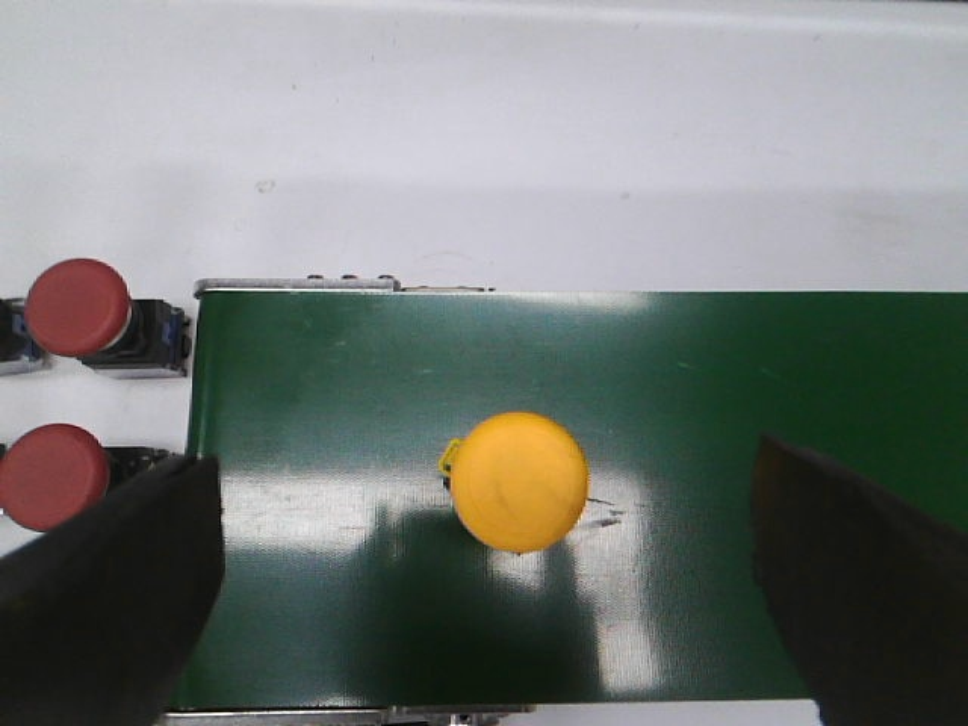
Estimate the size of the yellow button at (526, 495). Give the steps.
Physical size ≈ 3.2 cm
Opposite edges: (488, 419), (550, 543)
Size in pixels = √((550 − 488)² + (543 − 419)²) = 139 px
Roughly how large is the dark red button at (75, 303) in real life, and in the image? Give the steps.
Physical size ≈ 3.6 cm
Opposite edges: (56, 264), (98, 350)
Size in pixels = √((98 − 56)² + (350 − 264)²) = 96 px
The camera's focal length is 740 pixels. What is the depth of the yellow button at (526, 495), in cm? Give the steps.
Distance from the camera = focal length × physical size / size in pixels = 740 × 3.2 / 139 = 17.0 cm
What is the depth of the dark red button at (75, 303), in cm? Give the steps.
Distance from the camera = focal length × physical size / size in pixels = 740 × 3.6 / 96 = 27.8 cm
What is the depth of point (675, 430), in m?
0.28
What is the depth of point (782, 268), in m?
0.36
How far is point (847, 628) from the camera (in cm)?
8.1
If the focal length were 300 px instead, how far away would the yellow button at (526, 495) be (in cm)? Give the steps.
Distance from the camera = focal length × physical size / size in pixels = 300 × 3.2 / 139 = 6.9 cm
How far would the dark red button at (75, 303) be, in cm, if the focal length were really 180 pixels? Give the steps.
Distance from the camera = focal length × physical size / size in pixels = 180 × 3.6 / 96 = 6.8 cm
